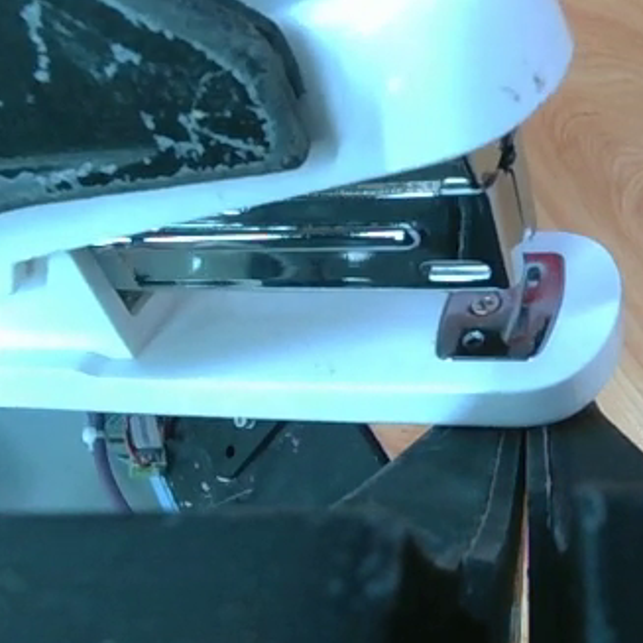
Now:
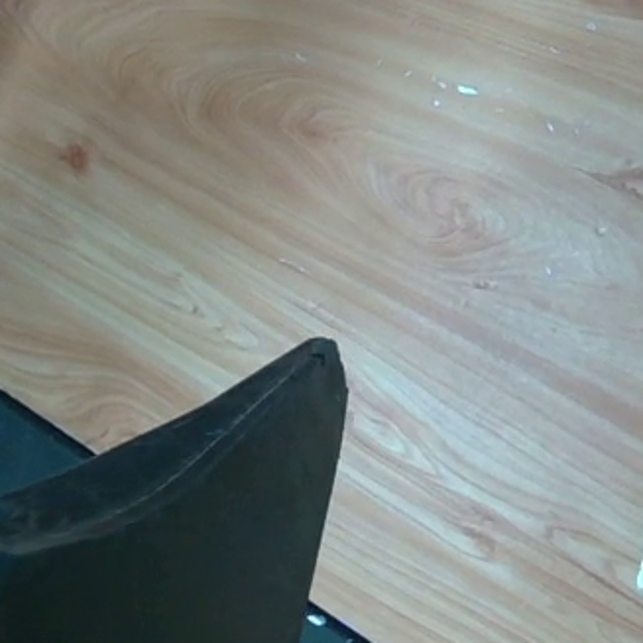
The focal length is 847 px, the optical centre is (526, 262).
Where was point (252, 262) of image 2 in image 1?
[640, 388]
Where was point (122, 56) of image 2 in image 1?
[572, 111]
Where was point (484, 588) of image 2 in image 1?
out of view
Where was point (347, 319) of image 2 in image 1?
out of view
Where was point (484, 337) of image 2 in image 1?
out of view
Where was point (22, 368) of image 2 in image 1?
hidden
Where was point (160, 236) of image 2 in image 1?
hidden
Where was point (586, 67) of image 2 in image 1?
out of view
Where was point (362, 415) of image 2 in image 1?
out of view
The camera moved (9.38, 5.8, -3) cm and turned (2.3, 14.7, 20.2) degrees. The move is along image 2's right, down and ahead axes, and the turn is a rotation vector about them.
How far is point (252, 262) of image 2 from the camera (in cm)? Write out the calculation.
In image 1: (640, 388)
Lens distortion: small
With the camera's turn undone = (640, 388) rotated by (-2.3, -14.7, -20.2) degrees = (469, 412)
Shift in x = 469 - 252 = 217 px
Pixels from centre = 469 - 526 = -57 px
Depth = (focal length * move right - pixels from centre * move ahead) / shift = (847 * 9.38 - (-57) * (-3)) / 217 = (7944.86 - 171) / 217 = 7773.86 / 217 = 35.8 cm
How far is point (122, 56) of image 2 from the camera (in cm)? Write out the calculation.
In image 1: (572, 111)
Lens distortion: small
With the camera's turn undone = (572, 111) rotated by (-2.3, -14.7, -20.2) degrees = (306, 174)
Shift in x = 306 - 122 = 184 px
Pixels from centre = 306 - 526 = -220 px
Depth = (focal length * move right - pixels from centre * move ahead) / shift = (847 * 9.38 - (-220) * (-3)) / 184 = (7944.86 - 660) / 184 = 7284.86 / 184 = 39.6 cm
